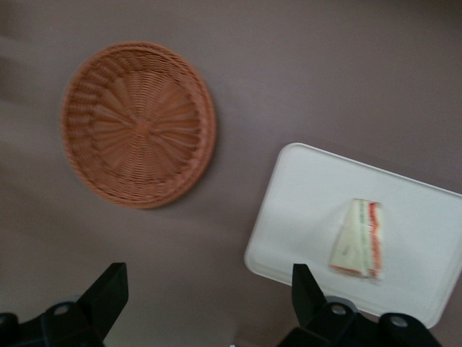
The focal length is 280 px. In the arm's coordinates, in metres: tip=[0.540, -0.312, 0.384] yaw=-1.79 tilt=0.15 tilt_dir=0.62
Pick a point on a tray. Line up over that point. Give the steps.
Tray: at (303, 210)
Where the gripper would land: (247, 190)
Gap right in the image ≈ 0.106 m
Gap up in the image ≈ -0.036 m
Image right, in the arm's axes = (cos(yaw), sin(yaw)) = (cos(-1.79), sin(-1.79)) = (-0.217, -0.976)
Image up, in the arm's axes = (-sin(yaw), cos(yaw)) = (0.976, -0.217)
Move = gap right × image right + gap up × image up = 0.106 × (-0.217, -0.976) + (-0.036) × (0.976, -0.217) = (-0.058, -0.096) m
Target = tip + move = (0.540, -0.312) + (-0.058, -0.096) = (0.482, -0.408) m
Distance to move = √((-0.058)² + (-0.096)²) = 0.112 m
Lined up before moving (within 0.02 m)? 0.112 ≥ 0.02, so no
